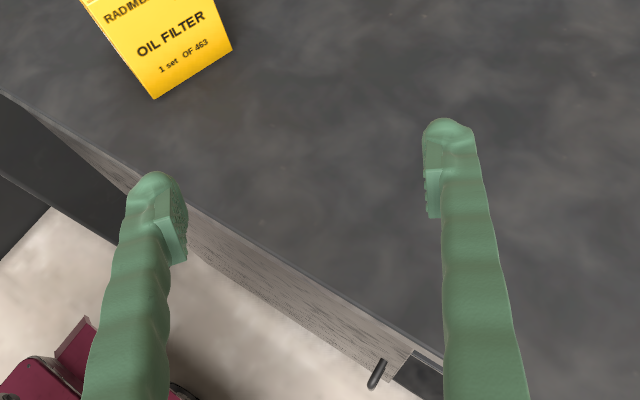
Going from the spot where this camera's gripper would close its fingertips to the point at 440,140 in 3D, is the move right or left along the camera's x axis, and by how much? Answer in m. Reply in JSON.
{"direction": "right", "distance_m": 0.050}

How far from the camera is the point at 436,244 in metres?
0.29

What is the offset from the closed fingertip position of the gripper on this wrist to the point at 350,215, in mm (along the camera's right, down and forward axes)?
(30, 23, 134)

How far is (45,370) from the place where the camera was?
90.2cm

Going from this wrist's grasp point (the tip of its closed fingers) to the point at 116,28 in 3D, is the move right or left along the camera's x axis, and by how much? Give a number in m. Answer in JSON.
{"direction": "left", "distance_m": 0.141}

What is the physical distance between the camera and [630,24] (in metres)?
0.35

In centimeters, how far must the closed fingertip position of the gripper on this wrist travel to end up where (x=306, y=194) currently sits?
14.5

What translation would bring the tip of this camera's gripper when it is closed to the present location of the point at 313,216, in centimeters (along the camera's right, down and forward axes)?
(0.3, 2.3, 13.7)

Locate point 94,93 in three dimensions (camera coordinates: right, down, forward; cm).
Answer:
(-20.6, -9.7, 38.7)

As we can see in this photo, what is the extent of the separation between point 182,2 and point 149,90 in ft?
0.26

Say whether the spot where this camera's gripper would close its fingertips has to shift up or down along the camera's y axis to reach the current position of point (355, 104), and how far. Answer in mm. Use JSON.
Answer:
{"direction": "up", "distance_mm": 67}

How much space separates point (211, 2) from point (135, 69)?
8.2 cm

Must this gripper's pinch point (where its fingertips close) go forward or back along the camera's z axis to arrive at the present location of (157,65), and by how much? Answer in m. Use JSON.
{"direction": "forward", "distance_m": 0.179}

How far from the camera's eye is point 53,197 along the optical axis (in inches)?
31.86

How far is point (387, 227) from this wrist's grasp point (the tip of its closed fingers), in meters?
0.14

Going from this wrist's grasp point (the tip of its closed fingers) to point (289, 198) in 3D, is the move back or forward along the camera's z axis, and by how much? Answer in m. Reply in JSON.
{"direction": "forward", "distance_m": 0.145}

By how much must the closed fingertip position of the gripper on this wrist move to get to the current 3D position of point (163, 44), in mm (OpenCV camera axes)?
(-119, -114, 169)

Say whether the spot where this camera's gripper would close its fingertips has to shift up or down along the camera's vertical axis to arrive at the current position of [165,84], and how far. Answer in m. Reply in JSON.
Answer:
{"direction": "up", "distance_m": 0.089}

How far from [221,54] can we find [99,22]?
10.9 cm

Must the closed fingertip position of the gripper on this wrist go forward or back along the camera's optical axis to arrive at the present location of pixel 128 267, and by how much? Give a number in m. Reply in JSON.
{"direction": "back", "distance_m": 0.057}
